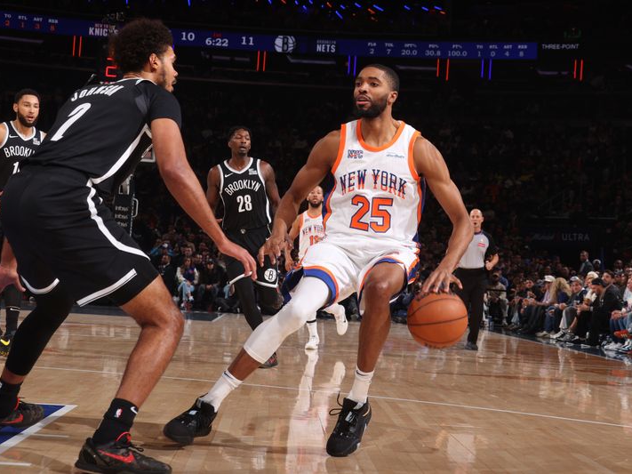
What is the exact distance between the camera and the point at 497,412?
461 cm

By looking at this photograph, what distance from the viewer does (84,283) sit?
111 inches

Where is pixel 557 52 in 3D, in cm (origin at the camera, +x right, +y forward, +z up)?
(834, 2550, 638)

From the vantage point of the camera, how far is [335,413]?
4.10 metres

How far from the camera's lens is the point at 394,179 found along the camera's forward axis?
3.94 meters

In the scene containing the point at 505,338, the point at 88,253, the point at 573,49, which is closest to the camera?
the point at 88,253

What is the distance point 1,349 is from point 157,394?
226 cm

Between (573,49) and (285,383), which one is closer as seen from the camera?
(285,383)

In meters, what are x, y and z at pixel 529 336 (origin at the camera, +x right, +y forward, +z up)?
(3.96, 13.72, -1.85)

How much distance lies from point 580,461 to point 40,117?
82.1ft

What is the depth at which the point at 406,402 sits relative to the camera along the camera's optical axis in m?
4.80

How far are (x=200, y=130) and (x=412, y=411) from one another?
2327 centimetres

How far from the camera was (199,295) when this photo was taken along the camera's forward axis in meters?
16.5

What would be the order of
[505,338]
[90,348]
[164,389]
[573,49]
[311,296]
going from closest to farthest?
[311,296] < [164,389] < [90,348] < [505,338] < [573,49]

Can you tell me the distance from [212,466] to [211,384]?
7.28 ft

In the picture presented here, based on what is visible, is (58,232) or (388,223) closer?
(58,232)

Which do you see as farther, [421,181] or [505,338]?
[505,338]

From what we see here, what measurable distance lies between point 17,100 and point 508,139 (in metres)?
22.8

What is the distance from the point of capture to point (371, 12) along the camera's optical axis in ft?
95.4

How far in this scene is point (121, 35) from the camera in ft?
10.5

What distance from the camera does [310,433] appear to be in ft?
12.0

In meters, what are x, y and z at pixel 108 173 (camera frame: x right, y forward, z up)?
(-0.84, 2.99, 0.26)

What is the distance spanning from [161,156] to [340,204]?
1.37m
